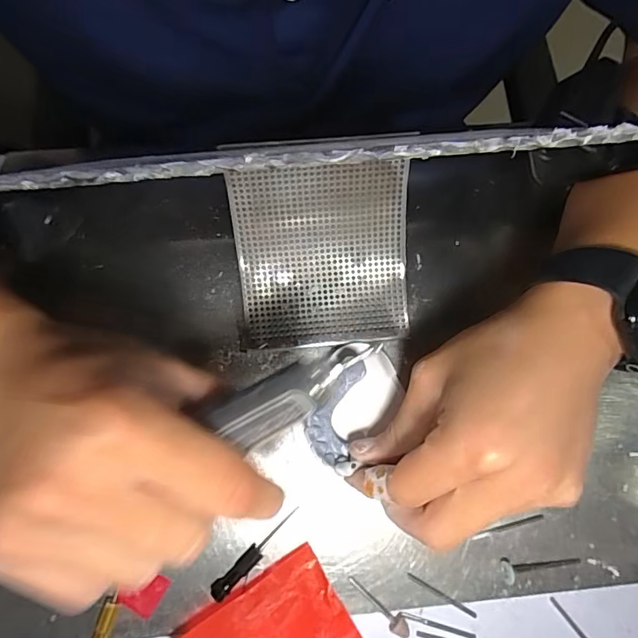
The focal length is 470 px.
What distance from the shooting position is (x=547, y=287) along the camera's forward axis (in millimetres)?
211

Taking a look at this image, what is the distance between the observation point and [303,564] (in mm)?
257

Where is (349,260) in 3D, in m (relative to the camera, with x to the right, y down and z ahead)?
(0.018, -0.035, 0.276)

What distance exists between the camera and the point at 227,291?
0.941ft

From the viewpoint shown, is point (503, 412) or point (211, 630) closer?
point (503, 412)

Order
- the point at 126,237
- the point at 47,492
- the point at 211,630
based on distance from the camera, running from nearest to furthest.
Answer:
the point at 47,492 < the point at 211,630 < the point at 126,237

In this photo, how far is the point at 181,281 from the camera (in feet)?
0.941

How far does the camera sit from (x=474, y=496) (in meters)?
0.191

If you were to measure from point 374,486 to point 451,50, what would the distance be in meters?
0.235

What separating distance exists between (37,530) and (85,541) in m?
0.014

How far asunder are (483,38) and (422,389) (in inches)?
7.77

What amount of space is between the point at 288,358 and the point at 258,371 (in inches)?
0.76

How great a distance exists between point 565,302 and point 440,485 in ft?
0.313

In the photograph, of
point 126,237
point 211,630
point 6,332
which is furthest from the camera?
point 126,237

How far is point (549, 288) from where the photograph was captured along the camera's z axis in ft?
0.688

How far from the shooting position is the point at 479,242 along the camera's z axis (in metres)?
0.308

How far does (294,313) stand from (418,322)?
78 mm

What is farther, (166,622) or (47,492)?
(166,622)

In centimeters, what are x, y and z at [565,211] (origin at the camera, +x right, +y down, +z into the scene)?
(14.3, -6.2, 27.0)

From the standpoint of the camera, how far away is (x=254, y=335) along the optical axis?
0.276m

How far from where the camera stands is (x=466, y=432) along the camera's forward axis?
0.182 metres

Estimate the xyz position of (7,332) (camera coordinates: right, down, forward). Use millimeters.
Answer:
(-117, 5, 175)

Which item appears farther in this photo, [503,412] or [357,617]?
[357,617]
